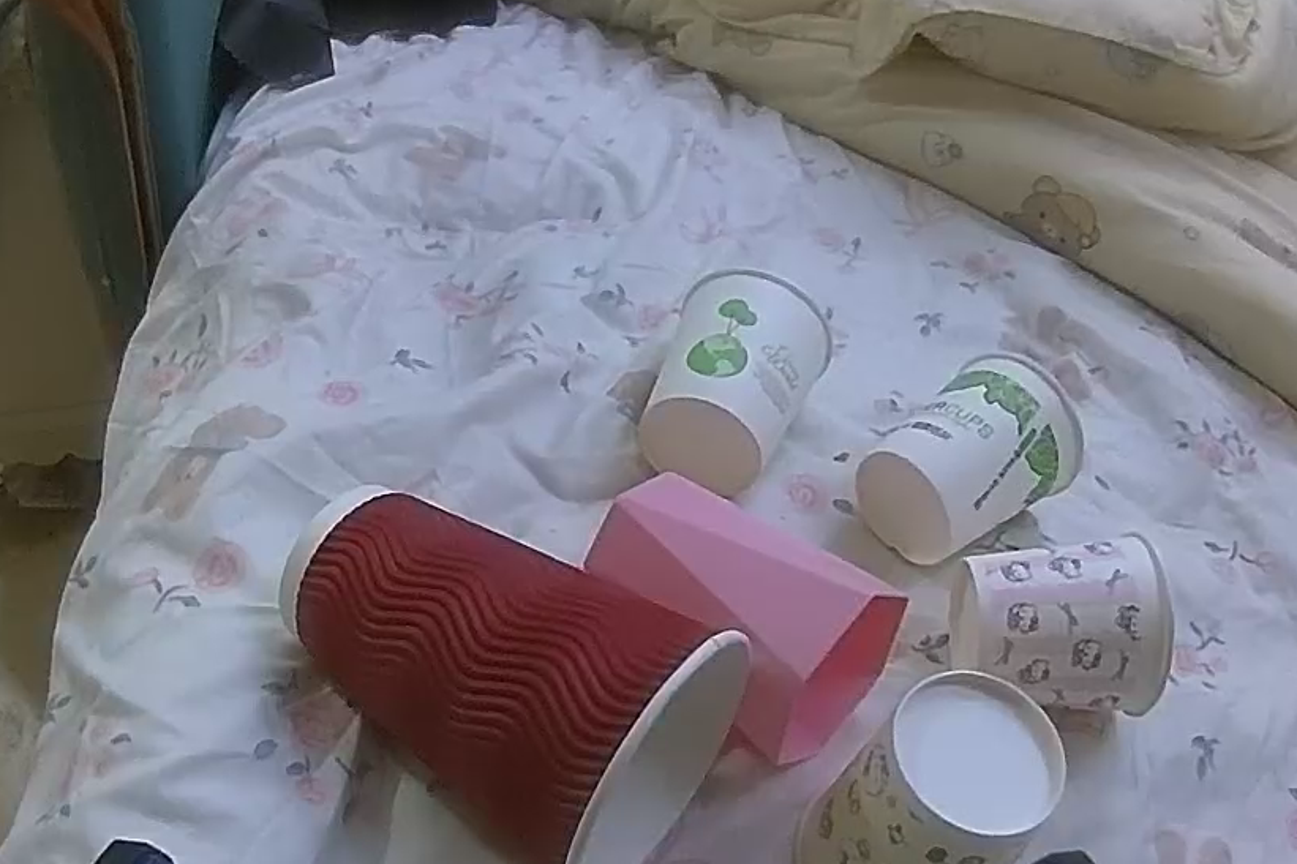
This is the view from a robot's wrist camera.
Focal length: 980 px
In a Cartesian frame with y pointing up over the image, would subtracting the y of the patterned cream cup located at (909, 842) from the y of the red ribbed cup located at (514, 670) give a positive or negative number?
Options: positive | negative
positive
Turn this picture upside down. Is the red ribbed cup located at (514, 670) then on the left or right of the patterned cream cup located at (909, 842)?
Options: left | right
right
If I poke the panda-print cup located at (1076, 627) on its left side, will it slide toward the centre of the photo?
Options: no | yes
no
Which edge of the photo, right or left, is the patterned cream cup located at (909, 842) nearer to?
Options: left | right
right
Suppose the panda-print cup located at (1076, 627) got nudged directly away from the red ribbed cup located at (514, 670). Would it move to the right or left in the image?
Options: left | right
right
